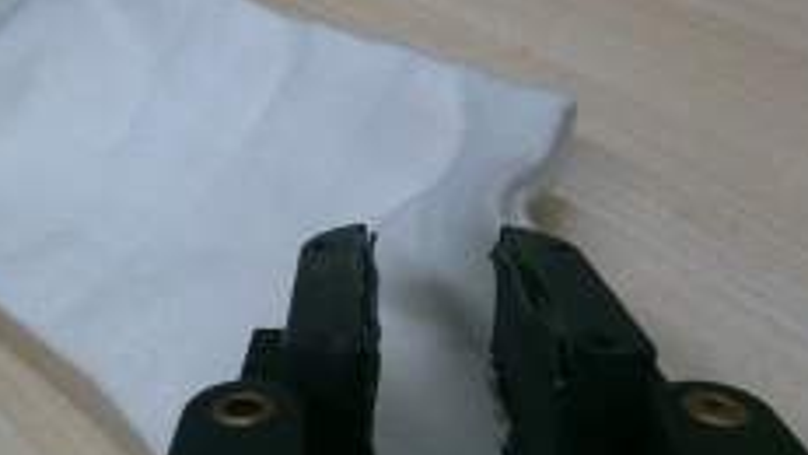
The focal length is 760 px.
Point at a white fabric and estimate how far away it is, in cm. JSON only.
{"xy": [138, 127], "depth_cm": 16.2}
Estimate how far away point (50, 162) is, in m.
0.163
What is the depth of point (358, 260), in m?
0.088
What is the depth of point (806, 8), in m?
0.148
